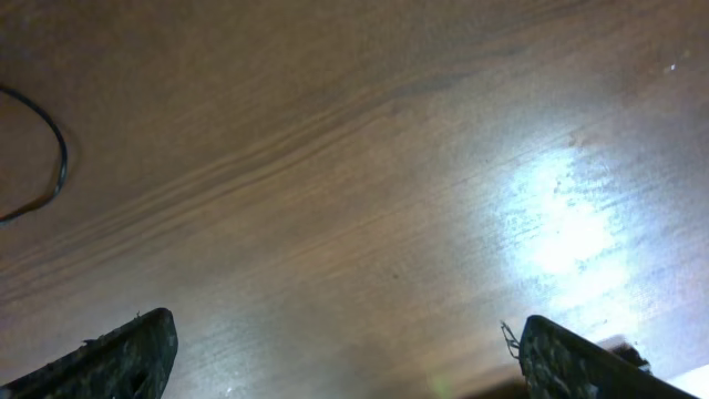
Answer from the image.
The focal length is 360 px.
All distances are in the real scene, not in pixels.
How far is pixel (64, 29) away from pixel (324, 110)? 18.6 centimeters
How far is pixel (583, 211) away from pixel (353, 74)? 22.3 centimeters
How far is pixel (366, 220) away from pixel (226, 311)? 15.6 centimeters
